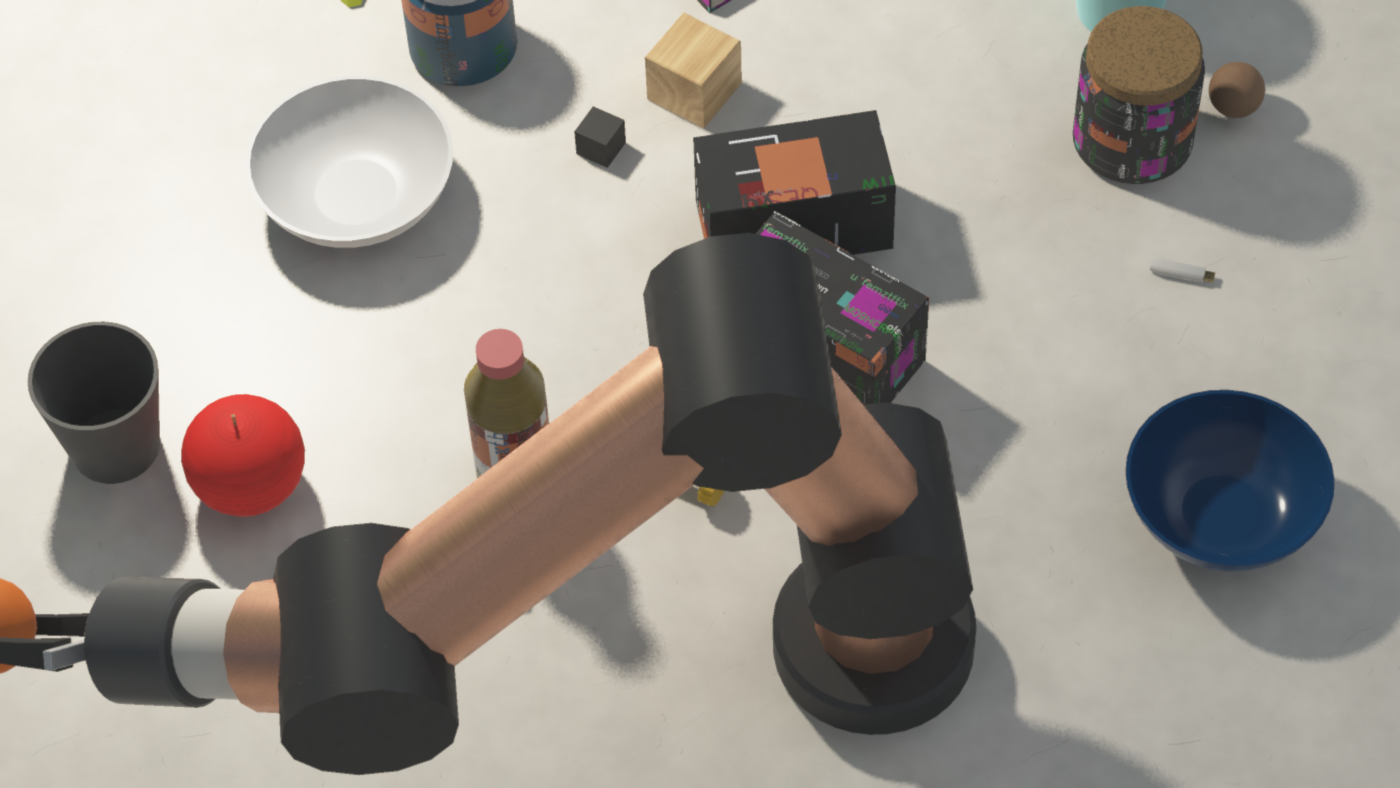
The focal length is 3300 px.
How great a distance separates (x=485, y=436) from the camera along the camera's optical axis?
2.120 meters

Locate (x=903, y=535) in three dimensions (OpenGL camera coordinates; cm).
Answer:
(11.9, -8.2, -192.6)

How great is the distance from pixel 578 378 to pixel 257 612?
0.442 metres

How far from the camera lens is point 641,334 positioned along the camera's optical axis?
7.405ft

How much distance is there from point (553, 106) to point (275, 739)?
53.3 cm

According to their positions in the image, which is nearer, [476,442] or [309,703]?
[309,703]

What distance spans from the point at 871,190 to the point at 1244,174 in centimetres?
28.2

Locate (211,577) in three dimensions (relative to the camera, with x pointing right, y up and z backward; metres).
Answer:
(-0.319, -0.120, -2.159)

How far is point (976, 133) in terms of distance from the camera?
92.36 inches

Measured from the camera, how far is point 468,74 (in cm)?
236.3

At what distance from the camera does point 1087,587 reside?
2.139 metres

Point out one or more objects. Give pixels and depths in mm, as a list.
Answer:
- bottle (502, 398): 2090 mm
- cup (100, 398): 2218 mm

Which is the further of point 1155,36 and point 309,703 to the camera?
point 1155,36

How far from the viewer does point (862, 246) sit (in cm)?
228.2

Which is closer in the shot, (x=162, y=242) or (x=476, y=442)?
(x=476, y=442)

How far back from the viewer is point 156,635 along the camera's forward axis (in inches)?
73.92

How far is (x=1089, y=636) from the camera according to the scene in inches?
83.44

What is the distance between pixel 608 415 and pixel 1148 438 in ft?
1.617
